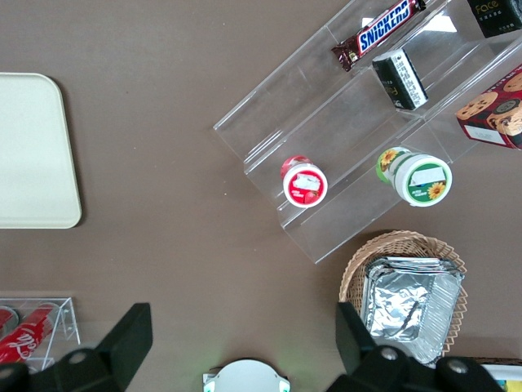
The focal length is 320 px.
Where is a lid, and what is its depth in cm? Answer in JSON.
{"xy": [305, 184], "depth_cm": 38.9}
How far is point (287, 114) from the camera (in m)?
0.533
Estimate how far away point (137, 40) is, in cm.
49.2
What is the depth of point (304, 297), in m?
0.637
